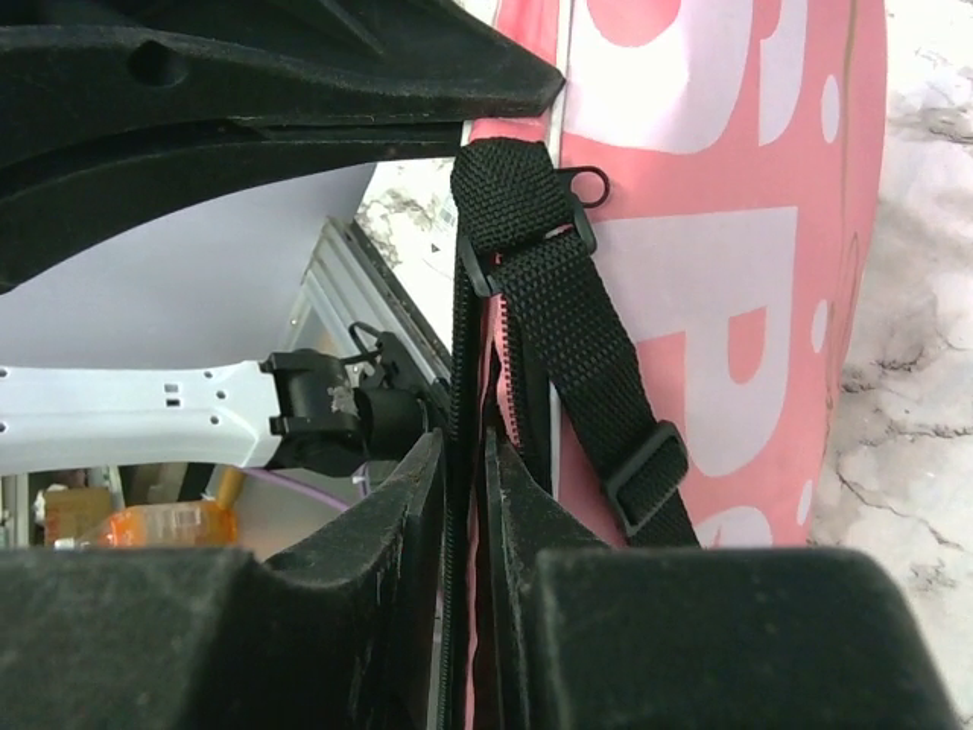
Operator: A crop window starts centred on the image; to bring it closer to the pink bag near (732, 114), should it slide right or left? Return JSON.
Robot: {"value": "right"}
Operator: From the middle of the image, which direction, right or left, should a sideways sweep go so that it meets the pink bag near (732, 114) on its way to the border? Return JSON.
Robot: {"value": "right"}
